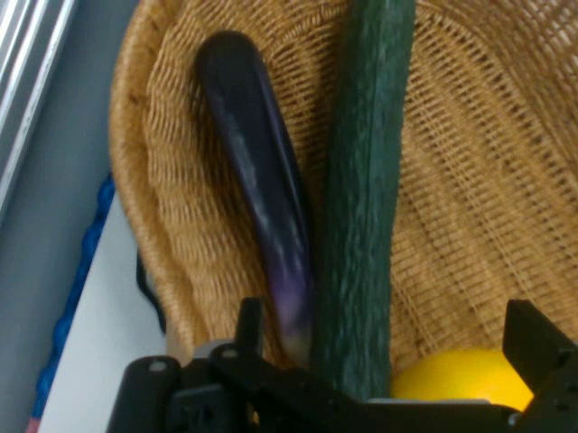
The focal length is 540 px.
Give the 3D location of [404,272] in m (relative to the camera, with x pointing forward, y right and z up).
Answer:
(0.304, 0.064, -0.032)

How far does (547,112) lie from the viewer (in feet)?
1.007

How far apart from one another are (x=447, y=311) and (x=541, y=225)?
70 mm

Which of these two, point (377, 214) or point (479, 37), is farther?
point (479, 37)

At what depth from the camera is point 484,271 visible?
299 mm

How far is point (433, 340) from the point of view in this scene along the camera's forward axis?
296 mm

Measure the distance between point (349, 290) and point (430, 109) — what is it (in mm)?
133

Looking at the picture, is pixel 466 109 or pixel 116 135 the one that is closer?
pixel 116 135

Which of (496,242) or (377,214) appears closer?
(377,214)

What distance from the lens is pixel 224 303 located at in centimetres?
29.1

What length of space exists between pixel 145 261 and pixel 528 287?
0.655 ft

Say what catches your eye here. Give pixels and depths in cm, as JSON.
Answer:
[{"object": "yellow pepper", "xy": [465, 377], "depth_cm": 23.2}]

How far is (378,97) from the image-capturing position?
0.280 m

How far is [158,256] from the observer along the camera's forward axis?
0.265 meters

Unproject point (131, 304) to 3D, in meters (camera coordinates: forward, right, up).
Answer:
(0.323, -0.093, -0.052)

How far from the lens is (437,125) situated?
12.52 inches

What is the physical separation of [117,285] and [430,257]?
18.2 cm

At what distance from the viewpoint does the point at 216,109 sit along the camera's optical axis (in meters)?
0.298
